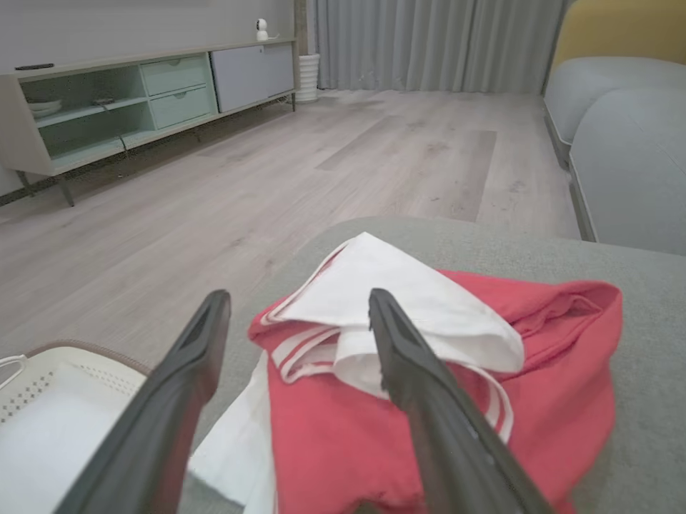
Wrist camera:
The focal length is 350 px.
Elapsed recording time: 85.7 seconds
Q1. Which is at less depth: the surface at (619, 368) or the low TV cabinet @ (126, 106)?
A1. surface at (619, 368)

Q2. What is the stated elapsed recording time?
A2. 85.7 seconds

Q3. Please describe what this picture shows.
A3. Two dark gripper fingers are positioned over a crumpled red and white garment on a grey surface, in a room with a wooden floor, a low cabinet and grey curtains.

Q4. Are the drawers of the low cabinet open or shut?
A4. Shut

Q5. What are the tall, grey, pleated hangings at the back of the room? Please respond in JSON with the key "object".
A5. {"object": "curtains"}

